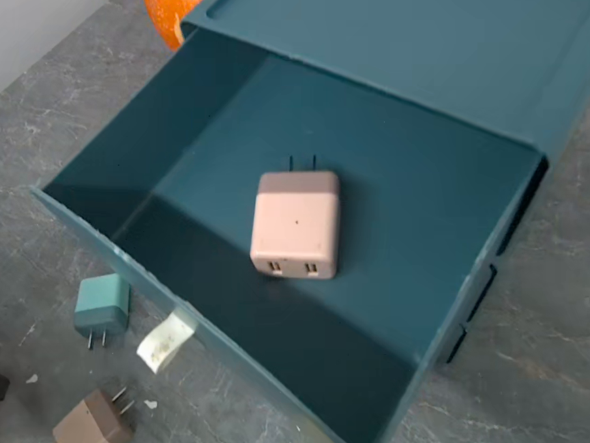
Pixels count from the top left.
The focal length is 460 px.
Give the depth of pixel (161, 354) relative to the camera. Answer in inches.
Estimated at 7.3 in.
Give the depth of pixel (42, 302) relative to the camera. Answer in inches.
Estimated at 16.6 in.
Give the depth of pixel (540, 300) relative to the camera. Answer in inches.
Estimated at 14.8 in.
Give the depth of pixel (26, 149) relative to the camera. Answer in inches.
Estimated at 21.2 in.
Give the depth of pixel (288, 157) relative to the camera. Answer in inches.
Estimated at 10.8 in.
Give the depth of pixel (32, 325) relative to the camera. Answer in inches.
Estimated at 16.1 in.
